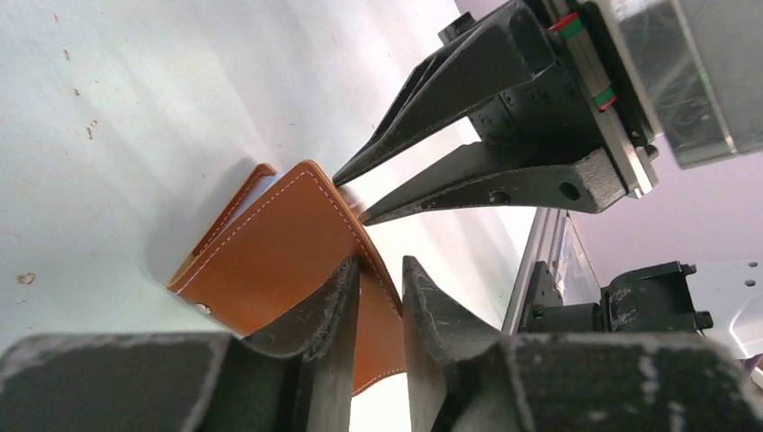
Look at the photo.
side-to-side offset of the card holder at x=265, y=256 from fingertips
A rough figure will do. Tell me briefly.
Answer: 44 millimeters left, more or less.
